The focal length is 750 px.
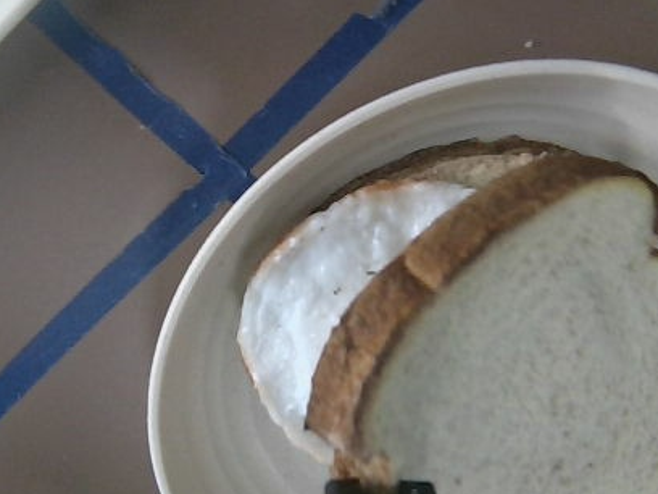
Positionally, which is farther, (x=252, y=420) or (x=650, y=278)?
(x=252, y=420)

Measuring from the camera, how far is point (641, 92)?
18.0 centimetres

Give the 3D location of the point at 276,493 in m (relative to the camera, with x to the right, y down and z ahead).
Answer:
(-0.017, 0.078, 0.236)

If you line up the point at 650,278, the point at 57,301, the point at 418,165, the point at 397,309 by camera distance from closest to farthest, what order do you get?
the point at 397,309, the point at 650,278, the point at 418,165, the point at 57,301

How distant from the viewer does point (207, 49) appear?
0.622 ft

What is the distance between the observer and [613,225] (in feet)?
0.516

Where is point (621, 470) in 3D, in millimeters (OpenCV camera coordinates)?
(74, 57, 190)

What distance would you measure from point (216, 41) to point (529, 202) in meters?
0.090

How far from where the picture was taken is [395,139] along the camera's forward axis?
18.6cm

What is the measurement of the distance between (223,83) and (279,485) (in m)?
0.125

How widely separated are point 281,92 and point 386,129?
3.3 centimetres

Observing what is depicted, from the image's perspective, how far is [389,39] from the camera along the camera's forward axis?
194 millimetres

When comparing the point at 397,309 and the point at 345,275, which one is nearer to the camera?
the point at 397,309

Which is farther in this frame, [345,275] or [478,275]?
[345,275]

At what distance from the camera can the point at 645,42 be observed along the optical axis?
0.662 feet

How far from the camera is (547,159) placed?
0.158m

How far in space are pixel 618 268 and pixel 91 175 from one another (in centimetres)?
13.3

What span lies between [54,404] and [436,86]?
147mm

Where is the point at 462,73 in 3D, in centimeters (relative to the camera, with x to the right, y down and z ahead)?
(3.0, -3.9, 17.1)

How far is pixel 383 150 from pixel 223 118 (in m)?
0.043

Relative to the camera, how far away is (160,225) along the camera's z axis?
20.7 centimetres

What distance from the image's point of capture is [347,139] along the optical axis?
0.579 feet

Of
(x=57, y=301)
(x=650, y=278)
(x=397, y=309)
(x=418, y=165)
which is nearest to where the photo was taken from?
(x=397, y=309)
